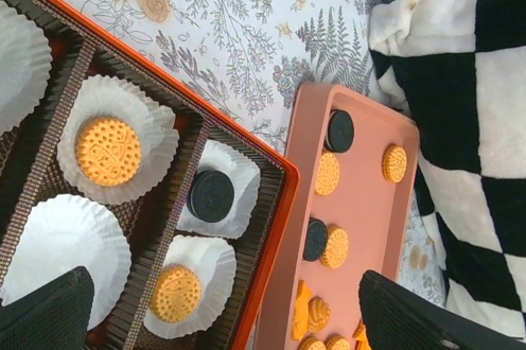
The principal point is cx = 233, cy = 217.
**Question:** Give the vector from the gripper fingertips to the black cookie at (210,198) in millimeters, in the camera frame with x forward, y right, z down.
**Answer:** (246, -18, -34)

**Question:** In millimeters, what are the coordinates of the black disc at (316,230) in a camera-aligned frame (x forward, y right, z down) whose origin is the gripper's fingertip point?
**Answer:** (334, 90, -4)

